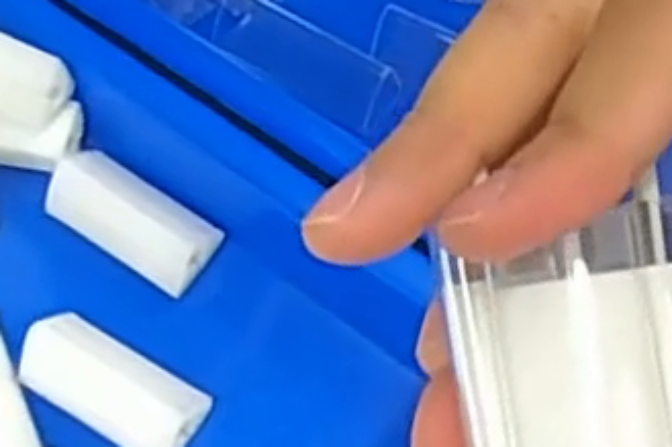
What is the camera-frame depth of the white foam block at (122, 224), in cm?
32.8
